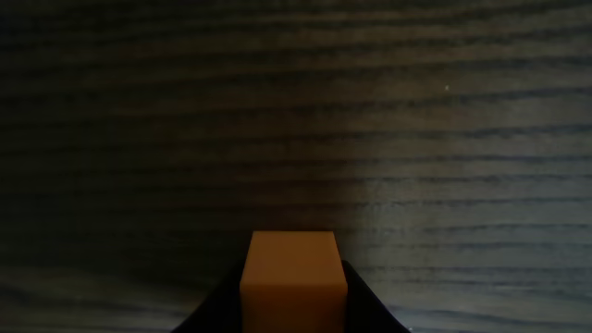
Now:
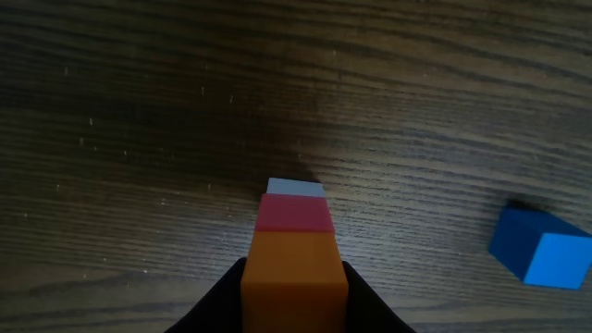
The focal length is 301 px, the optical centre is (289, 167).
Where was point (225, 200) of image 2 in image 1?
out of view
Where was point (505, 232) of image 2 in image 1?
out of view
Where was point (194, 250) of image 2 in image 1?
out of view
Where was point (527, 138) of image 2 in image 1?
out of view
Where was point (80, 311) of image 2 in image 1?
out of view
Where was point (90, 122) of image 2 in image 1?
out of view
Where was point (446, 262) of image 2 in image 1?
out of view
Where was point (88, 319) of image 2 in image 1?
out of view
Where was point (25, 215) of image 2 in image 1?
out of view
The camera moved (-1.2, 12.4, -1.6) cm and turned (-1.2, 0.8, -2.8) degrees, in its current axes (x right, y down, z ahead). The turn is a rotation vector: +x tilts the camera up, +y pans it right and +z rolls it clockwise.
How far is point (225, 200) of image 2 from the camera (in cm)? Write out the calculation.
Same point in image 1: out of view, so can't triangulate
Estimated depth: about 14.8 cm
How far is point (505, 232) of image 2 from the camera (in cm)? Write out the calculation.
Same point in image 1: out of view, so can't triangulate
Estimated depth: about 14.7 cm
